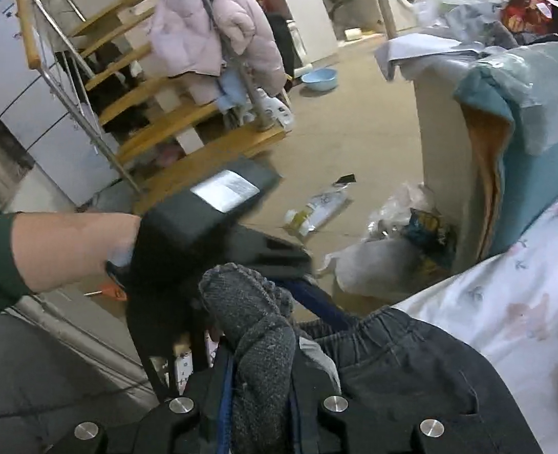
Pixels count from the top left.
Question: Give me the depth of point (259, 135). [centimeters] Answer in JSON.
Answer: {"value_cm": 131.9}

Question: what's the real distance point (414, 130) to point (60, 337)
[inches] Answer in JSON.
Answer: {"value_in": 56.1}

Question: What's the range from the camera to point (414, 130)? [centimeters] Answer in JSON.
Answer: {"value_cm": 124.9}

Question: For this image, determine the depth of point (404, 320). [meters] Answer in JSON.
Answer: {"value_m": 0.271}

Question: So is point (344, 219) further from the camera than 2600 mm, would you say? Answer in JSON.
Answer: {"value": false}

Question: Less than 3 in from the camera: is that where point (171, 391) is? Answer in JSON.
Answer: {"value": false}

